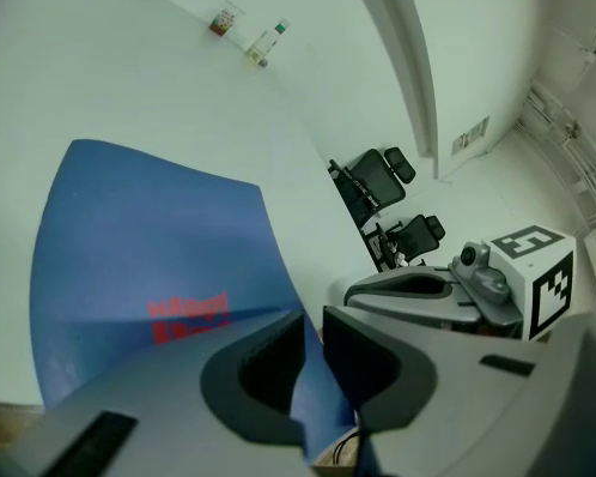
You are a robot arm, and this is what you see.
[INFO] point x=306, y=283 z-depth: 17.7 centimetres
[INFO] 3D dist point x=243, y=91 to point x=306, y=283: 37.0 centimetres
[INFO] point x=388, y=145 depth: 135.3 centimetres
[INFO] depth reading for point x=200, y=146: 14.9 centimetres
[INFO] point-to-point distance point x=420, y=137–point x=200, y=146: 192.1 centimetres
